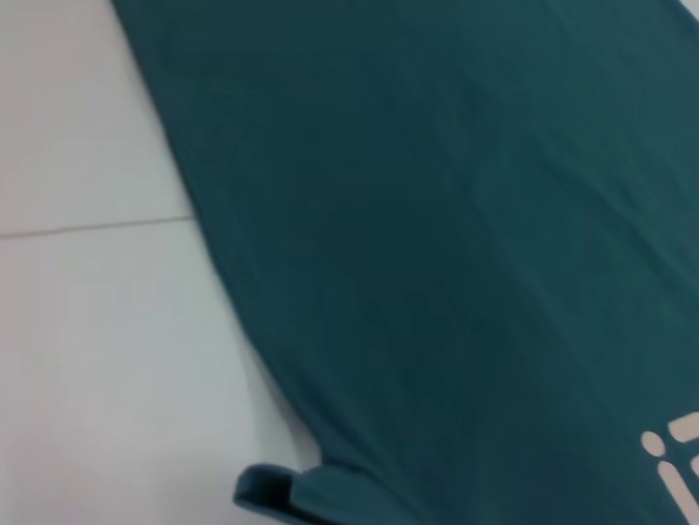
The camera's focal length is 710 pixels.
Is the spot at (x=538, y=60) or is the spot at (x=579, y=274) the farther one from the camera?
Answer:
spot at (x=538, y=60)
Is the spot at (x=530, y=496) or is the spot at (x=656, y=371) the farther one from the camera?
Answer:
spot at (x=656, y=371)
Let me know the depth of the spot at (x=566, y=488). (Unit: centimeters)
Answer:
34.6
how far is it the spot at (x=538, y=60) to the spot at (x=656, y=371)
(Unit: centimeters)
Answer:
27.7
